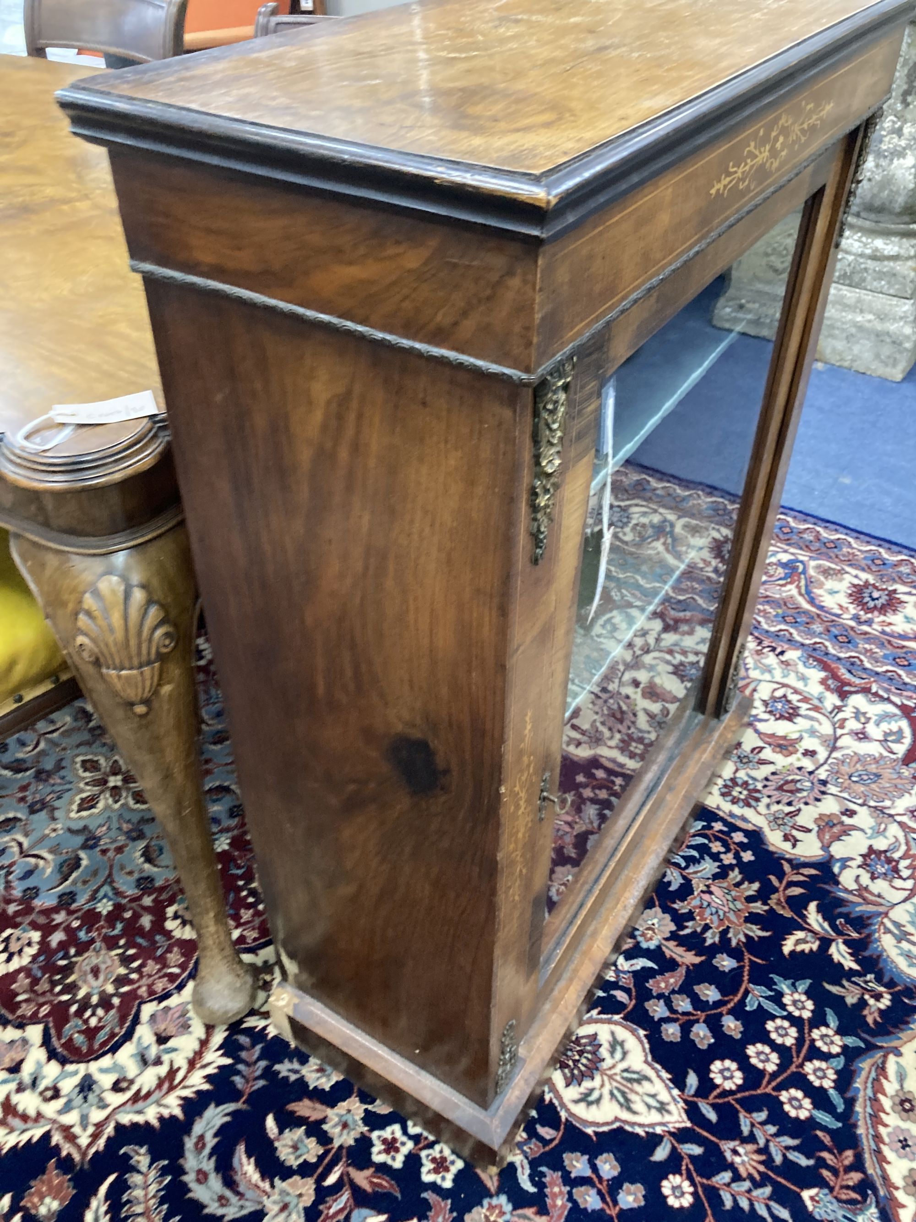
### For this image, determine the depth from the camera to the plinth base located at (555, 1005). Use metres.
That's 1.55 metres.

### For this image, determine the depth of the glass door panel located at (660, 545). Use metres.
That's 1.55 metres.

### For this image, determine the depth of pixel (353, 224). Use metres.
That's 0.92 metres.

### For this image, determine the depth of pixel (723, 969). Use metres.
That's 1.70 metres.

